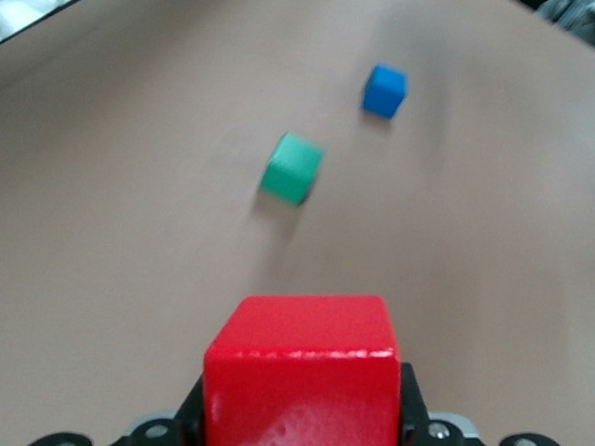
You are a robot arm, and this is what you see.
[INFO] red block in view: Yes
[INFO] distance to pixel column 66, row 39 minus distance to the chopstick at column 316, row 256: No chopstick in view
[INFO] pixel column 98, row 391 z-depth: 37.5 cm
